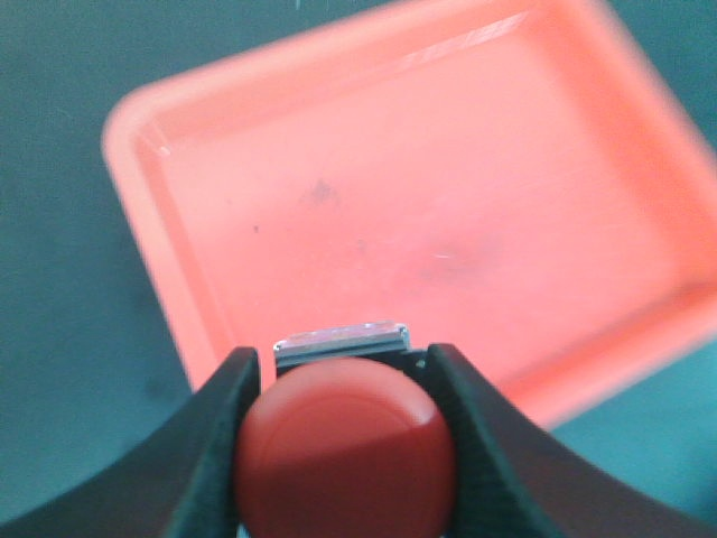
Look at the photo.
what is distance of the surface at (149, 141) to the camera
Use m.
roughly 0.331 m
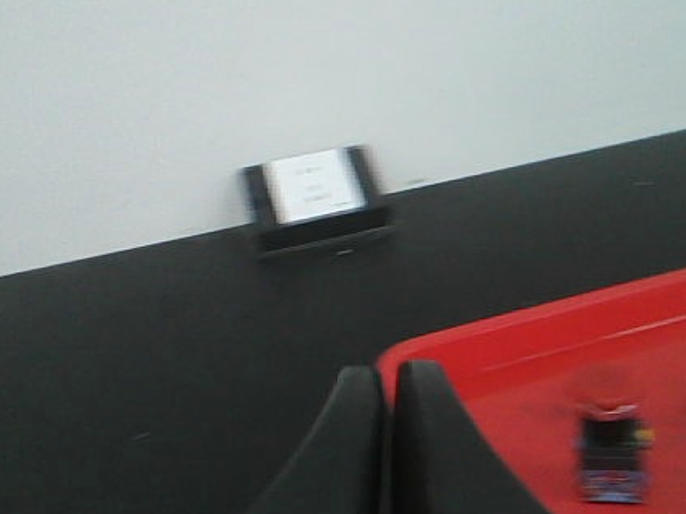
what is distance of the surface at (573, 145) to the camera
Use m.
roughly 0.984 m
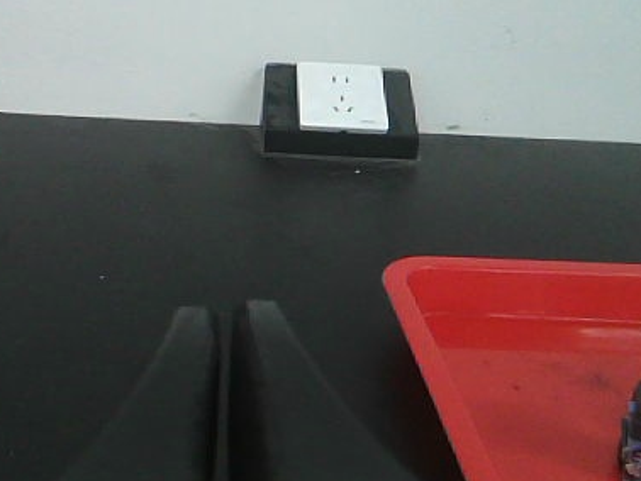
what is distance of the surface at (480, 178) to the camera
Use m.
roughly 0.785 m
